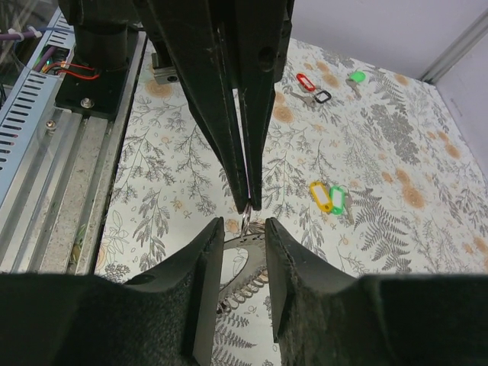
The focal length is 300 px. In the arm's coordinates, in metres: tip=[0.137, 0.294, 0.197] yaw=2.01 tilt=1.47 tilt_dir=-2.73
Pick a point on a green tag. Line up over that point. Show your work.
Green tag: at (338, 194)
Going straight down, the gripper lands at: (232, 241)
Gap right in the picture ≈ 0.207 m
Gap up in the picture ≈ 0.171 m
Picture right, in the arm's axes = (cos(yaw), sin(yaw)) = (cos(2.01), sin(2.01)) = (-0.425, 0.905)
Picture up, in the arm's axes = (-sin(yaw), cos(yaw)) = (-0.905, -0.425)
Move = gap right * picture right + gap up * picture up = 0.207 * (-0.425, 0.905) + 0.171 * (-0.905, -0.425) = (-0.243, 0.115) m
Target = tip + move = (0.137, 0.294) + (-0.243, 0.115) = (-0.106, 0.409) m
Length of the move = sqrt((-0.243)^2 + 0.115^2) = 0.269 m
Lined up to begin with (within 0.02 m)? 0.269 >= 0.02, so no
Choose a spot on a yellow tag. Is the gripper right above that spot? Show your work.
Yellow tag: at (317, 188)
Going straight down, the gripper lands at: (232, 241)
Gap right in the picture ≈ 0.171 m
Gap up in the picture ≈ 0.174 m
Picture right, in the arm's axes = (cos(yaw), sin(yaw)) = (cos(2.01), sin(2.01)) = (-0.425, 0.905)
Picture up, in the arm's axes = (-sin(yaw), cos(yaw)) = (-0.905, -0.425)
Move = gap right * picture right + gap up * picture up = 0.171 * (-0.425, 0.905) + 0.174 * (-0.905, -0.425) = (-0.230, 0.081) m
Target = tip + move = (0.137, 0.294) + (-0.230, 0.081) = (-0.093, 0.375) m
Length of the move = sqrt((-0.230)^2 + 0.081^2) = 0.244 m
Lined up (within 0.02 m)? 0.244 >= 0.02, so no
